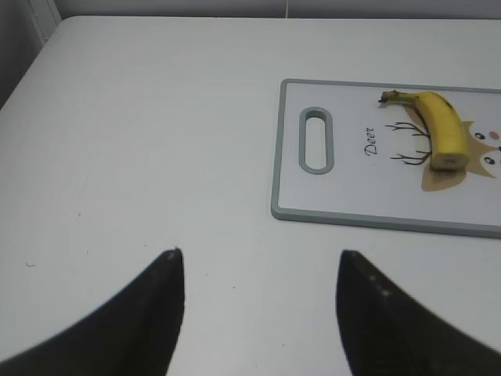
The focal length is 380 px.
Operator: What is the depth gap between the gripper fingertips and the banana, along the approach direction only in meters? Roughly is fine.
Robot: 0.30
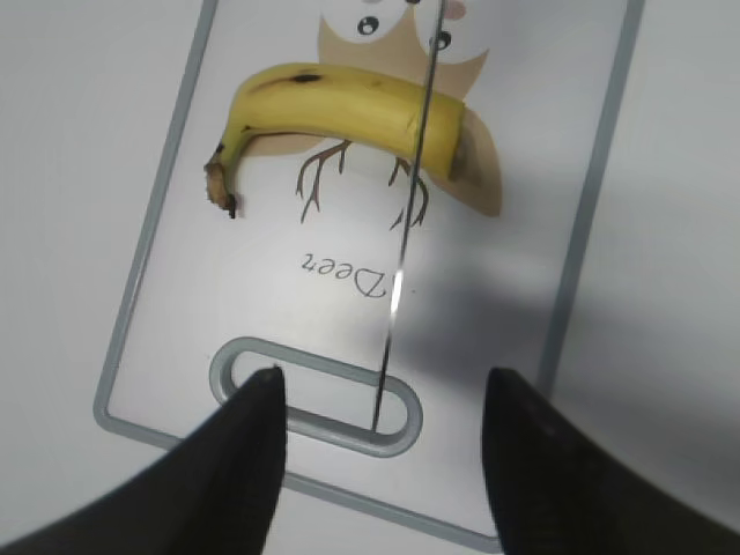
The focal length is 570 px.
Operator: What is the depth gap between the gripper fingertips and the banana, along the approach direction only in meters? Roughly is fine.
Robot: 0.17
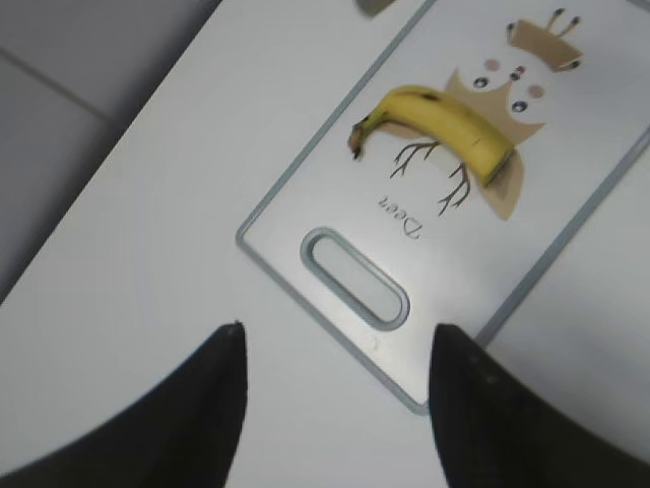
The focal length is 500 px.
Operator: What is the depth gap between the gripper fingertips and the white cutting board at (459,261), along the approach direction only in meters? Roughly is fine.
Robot: 0.27
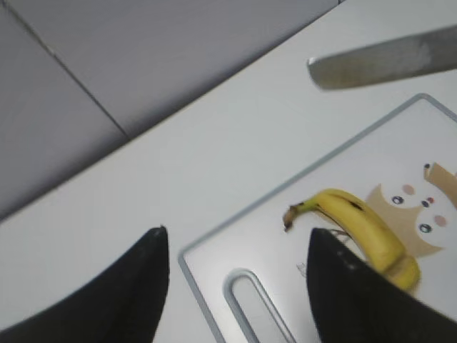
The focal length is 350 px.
Operator: What is the depth gap between the gripper fingertips and the banana at (383,249), along the approach direction only in meters? Roughly is fine.
Robot: 0.18
